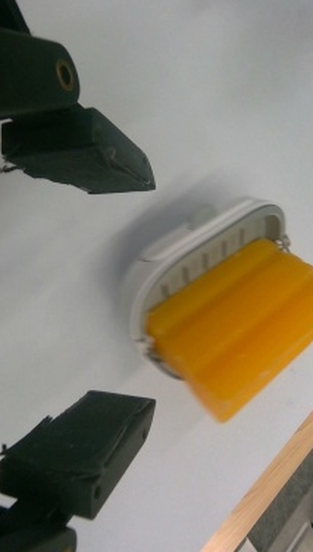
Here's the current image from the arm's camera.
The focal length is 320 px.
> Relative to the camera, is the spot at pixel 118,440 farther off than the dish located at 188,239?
no
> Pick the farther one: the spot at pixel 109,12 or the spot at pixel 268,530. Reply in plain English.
I think the spot at pixel 268,530.
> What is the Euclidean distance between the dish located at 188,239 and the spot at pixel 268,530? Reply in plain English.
It comes to 1.711 metres.
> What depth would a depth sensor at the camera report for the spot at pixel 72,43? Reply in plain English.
0.197 metres.
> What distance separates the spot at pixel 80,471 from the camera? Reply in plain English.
0.068 metres from the camera.
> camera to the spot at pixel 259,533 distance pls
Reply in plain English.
1.382 metres or so.
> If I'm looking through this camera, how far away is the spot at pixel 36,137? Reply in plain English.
I'd say 0.067 metres.
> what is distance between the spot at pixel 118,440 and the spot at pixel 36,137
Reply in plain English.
approx 0.072 metres
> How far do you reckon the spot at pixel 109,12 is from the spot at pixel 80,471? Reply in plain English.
About 0.257 metres, straight-line.
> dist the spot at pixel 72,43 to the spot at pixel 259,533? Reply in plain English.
It comes to 1.779 metres.
